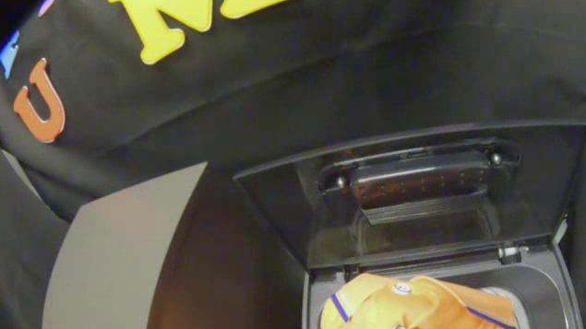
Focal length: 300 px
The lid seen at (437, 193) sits 26.5 centimeters from the camera.
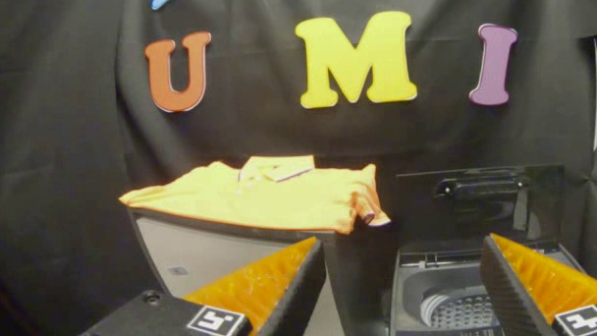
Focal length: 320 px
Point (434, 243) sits 62.1 centimeters from the camera.
